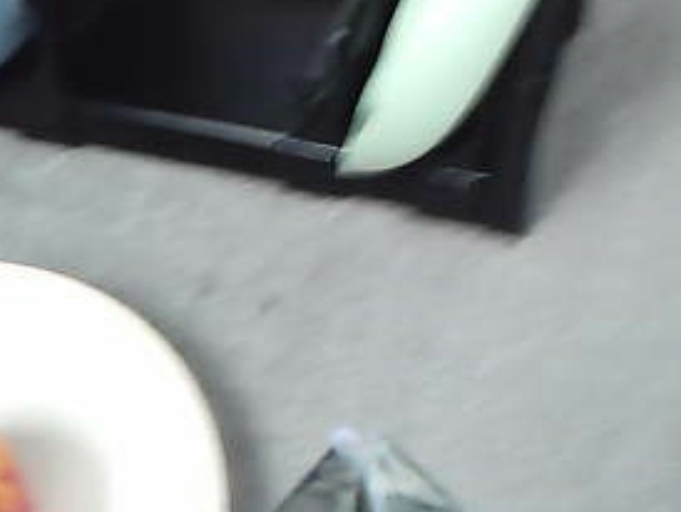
When the plate seen at <108, 413> and pixel <679, 145> are compared by distance to the camera, the closer is the plate seen at <108, 413>.
A straight line from the plate seen at <108, 413> to pixel <490, 423> would be 5 inches long.
Seen from the camera, pixel <157, 374> lies at a depth of 14 inches.
The distance from the camera to pixel <267, 461> comes out to 14 inches.
